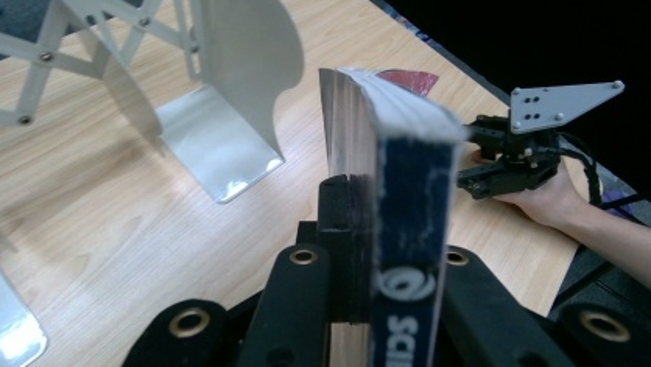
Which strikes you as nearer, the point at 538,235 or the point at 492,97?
the point at 538,235

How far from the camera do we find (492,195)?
353 mm

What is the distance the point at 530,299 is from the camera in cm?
35.9

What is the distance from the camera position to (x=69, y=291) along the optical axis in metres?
0.274

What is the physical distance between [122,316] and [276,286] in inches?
10.85

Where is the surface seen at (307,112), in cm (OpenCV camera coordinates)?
(-2.2, -8.6, 41.1)

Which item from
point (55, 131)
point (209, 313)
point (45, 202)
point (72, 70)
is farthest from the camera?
point (55, 131)

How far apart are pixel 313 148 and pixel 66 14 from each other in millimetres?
241

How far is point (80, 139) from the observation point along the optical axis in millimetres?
335

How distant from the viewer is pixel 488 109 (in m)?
0.481

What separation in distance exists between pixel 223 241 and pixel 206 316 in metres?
0.270

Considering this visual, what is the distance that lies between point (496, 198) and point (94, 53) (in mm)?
397

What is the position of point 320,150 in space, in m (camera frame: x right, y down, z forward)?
(-0.006, -0.039, 0.389)

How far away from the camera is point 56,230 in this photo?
293 mm

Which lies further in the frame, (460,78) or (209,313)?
(460,78)

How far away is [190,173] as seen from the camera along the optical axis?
34.3 cm

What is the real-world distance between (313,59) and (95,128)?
10.57 inches

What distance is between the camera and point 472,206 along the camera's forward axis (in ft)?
1.308

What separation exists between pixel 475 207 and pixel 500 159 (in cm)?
6.8

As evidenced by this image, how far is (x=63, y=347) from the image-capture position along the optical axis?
0.257m

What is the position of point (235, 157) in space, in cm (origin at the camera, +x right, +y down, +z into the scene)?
(-9.6, -2.8, 36.1)

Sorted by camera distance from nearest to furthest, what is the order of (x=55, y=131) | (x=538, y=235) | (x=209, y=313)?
(x=209, y=313), (x=55, y=131), (x=538, y=235)

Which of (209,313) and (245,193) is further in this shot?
(245,193)
